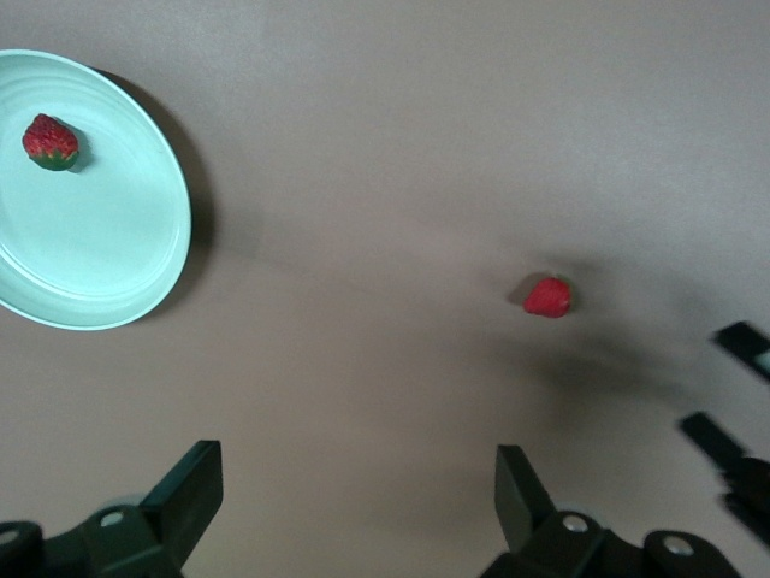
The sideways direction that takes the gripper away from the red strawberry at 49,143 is right.
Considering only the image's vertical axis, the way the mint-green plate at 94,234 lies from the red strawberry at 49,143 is down.
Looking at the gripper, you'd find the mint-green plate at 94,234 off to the left in this shot.
